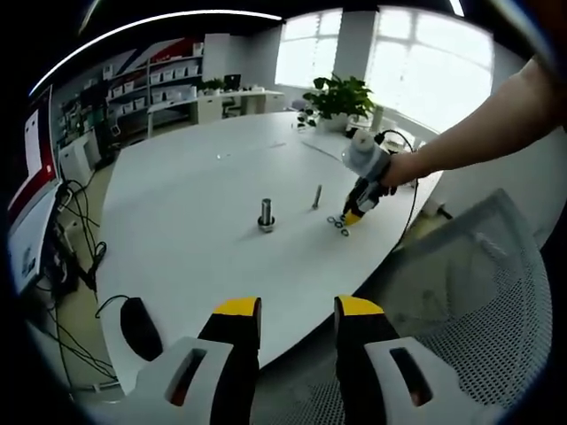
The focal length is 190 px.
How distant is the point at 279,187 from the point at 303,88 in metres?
3.643

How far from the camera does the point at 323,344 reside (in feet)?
0.759

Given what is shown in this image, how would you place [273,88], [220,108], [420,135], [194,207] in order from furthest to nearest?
[273,88]
[220,108]
[420,135]
[194,207]

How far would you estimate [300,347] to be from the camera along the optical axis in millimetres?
225

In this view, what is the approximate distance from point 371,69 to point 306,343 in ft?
10.316

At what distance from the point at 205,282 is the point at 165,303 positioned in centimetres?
8.2

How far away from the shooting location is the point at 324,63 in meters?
2.529

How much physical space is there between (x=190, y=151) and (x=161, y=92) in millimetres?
4839

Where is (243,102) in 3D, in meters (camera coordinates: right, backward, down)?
(-1.125, -3.411, -2.464)

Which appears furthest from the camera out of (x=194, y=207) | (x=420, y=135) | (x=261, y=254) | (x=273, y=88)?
(x=273, y=88)

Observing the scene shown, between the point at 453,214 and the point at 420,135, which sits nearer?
the point at 453,214

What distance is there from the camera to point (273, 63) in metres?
3.317

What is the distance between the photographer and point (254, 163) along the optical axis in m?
0.589

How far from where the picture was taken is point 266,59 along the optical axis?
3.398 m

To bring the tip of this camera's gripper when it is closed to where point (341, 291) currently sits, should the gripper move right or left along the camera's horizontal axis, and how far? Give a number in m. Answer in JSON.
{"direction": "right", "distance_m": 0.080}

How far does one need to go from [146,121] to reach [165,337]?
17.349ft

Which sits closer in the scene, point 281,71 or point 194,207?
point 194,207

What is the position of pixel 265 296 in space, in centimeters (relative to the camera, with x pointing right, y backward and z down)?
(-4.7, -27.2, 12.5)

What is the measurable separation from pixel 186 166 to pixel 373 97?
2752mm

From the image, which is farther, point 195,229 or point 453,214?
point 453,214

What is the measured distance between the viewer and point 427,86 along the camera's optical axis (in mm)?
1547

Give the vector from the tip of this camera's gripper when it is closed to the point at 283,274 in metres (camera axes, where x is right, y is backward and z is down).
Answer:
(-0.018, -0.180, 0.048)

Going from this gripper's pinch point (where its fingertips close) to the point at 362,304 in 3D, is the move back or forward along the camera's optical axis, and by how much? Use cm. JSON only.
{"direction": "back", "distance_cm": 3.2}

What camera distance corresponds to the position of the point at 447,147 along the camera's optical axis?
0.714 ft

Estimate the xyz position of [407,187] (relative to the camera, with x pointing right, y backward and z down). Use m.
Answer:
(0.423, -0.608, -0.109)

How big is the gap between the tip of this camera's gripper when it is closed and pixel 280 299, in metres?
0.167

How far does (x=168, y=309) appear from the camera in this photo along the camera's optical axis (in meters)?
0.221
